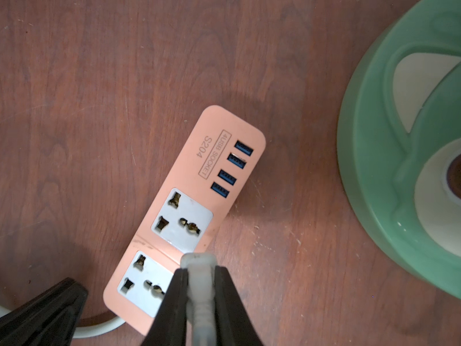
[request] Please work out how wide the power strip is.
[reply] About 2.1 inches.
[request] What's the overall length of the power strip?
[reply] About 6.7 inches.
